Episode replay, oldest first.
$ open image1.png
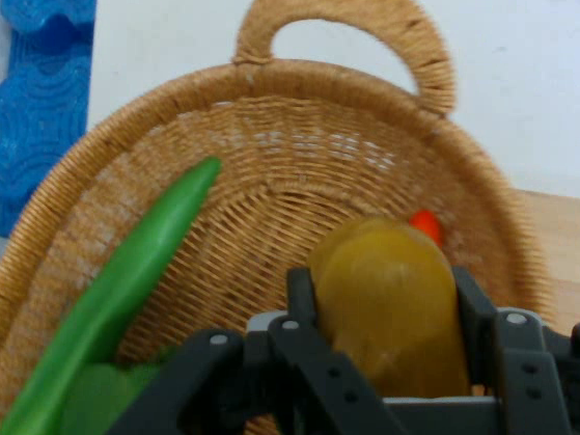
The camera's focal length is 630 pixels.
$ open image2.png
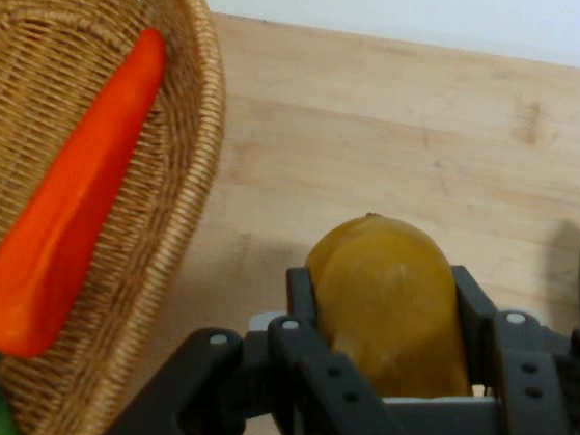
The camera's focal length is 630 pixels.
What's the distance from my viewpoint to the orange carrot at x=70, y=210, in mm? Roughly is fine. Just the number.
296
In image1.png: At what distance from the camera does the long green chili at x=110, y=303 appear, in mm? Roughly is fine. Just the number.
334
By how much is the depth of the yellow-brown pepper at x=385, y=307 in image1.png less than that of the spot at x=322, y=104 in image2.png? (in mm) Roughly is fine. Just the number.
171
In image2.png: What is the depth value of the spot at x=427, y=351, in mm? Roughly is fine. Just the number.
160
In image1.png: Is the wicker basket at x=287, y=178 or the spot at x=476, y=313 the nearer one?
spot at x=476, y=313
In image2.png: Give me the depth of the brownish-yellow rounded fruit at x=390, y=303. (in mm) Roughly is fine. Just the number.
166
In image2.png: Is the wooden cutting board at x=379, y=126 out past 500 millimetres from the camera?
No
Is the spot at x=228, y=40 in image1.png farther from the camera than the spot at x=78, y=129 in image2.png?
Yes
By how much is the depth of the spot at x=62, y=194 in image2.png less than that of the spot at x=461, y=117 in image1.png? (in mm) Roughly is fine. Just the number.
77
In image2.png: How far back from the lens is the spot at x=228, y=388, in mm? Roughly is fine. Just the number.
137
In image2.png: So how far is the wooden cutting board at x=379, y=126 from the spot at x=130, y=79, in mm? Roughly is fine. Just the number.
130
